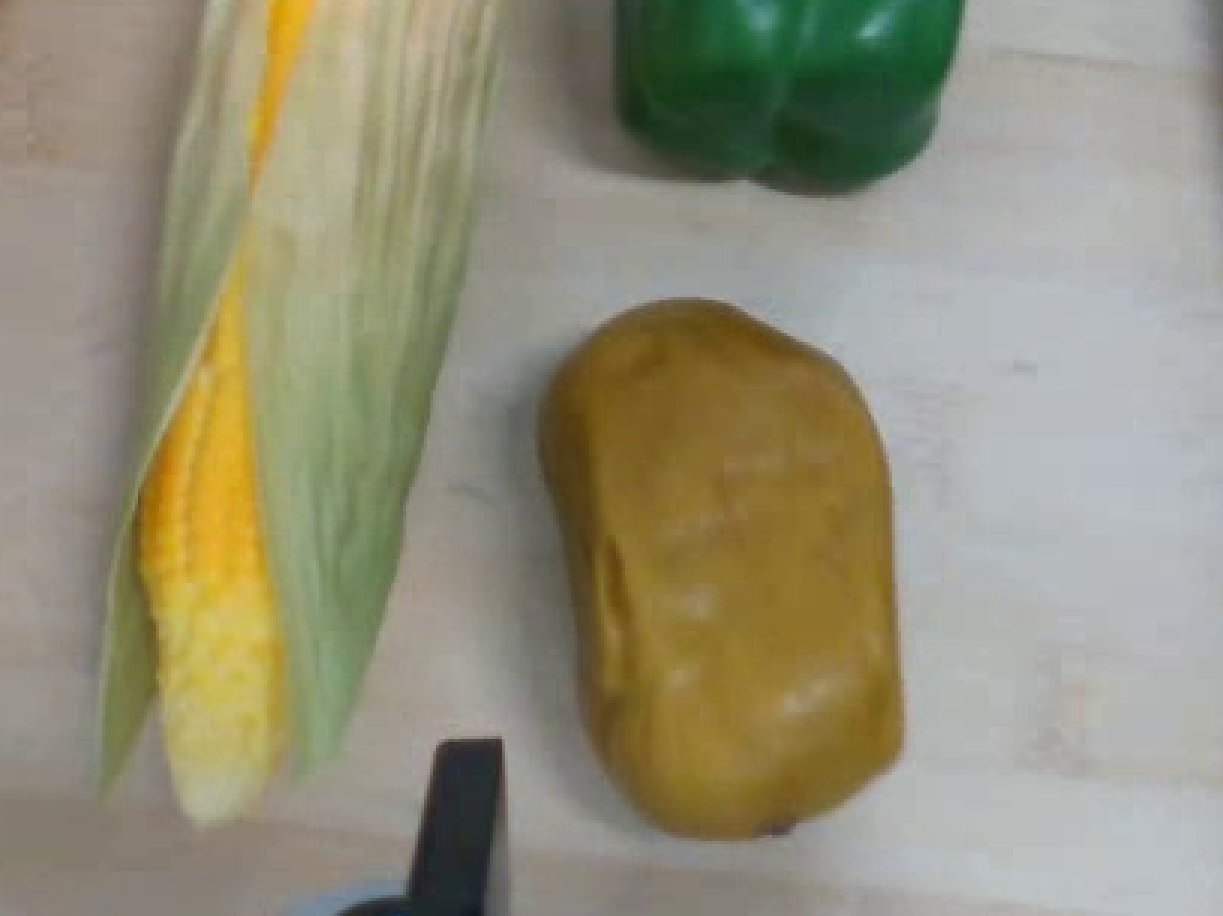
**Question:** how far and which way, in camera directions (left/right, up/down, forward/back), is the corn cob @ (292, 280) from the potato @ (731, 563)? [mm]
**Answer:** left by 71 mm; up by 46 mm; forward by 12 mm

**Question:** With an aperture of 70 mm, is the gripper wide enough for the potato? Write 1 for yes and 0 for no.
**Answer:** 1

